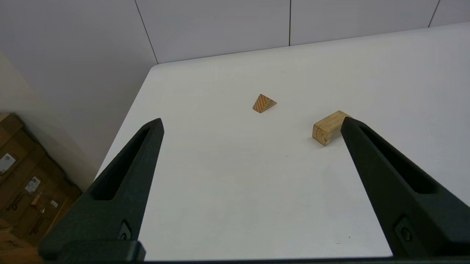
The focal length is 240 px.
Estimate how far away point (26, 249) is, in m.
0.920
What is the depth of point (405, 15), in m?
0.658
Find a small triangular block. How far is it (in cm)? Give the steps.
Pixel: (263, 103)
Endpoints: (259, 113), (268, 97)
Apparent span = sqrt((268 - 259)**2 + (113 - 97)**2) = 18 px
True span ~ 3.6 cm
Distance = focal length * true span / apparent span = 240 * 3.6 / 18 = 48.0 cm
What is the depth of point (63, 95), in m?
0.776
